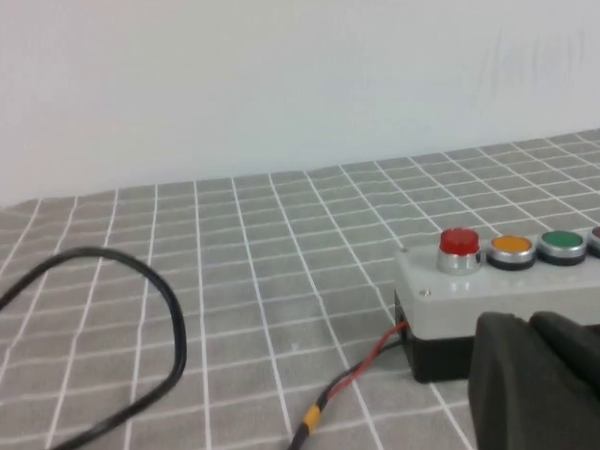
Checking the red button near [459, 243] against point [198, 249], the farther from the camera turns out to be point [198, 249].
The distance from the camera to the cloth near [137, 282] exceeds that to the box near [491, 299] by 19.1 cm.
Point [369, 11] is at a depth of 74.6 cm.
